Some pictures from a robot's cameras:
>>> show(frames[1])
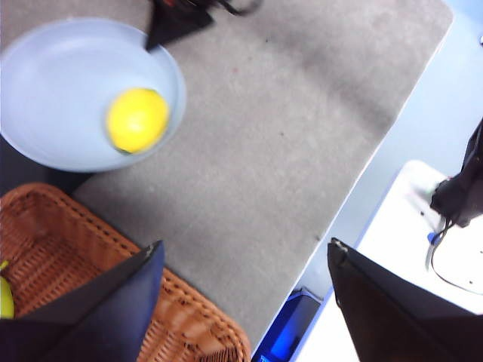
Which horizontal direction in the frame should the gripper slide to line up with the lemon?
Left
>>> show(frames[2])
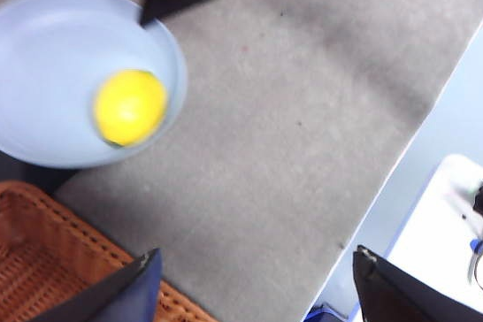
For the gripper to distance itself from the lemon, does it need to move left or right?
Right
